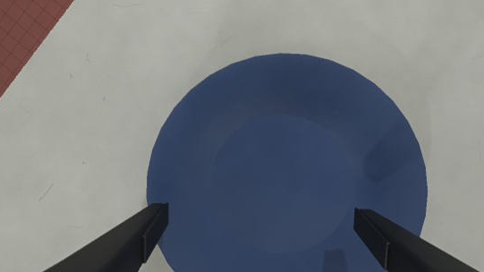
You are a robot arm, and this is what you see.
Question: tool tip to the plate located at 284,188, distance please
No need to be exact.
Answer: 26 millimeters

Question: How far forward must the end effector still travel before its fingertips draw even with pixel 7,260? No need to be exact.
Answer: 28 millimeters

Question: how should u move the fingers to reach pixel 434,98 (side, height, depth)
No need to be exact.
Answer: Right 110 millimeters, then up 63 millimeters, then forward 23 millimeters

